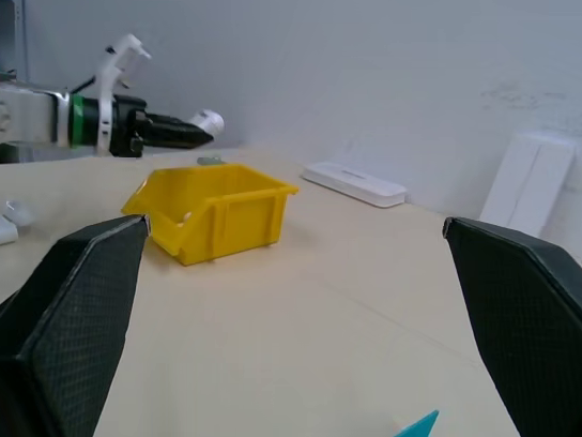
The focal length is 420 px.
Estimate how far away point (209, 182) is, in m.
0.570
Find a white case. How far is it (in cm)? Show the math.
Position in the image: (376, 192)
Opposite edges: (306, 167), (403, 201)
Span in pixels = √((403 - 306)² + (201 - 167)²) = 103 px
True span ≈ 20.0 cm
Distance = focal length × true span / span in pixels = 420 × 20.0 / 103 = 81.6 cm
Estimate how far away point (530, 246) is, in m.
0.072
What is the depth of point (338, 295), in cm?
43.5
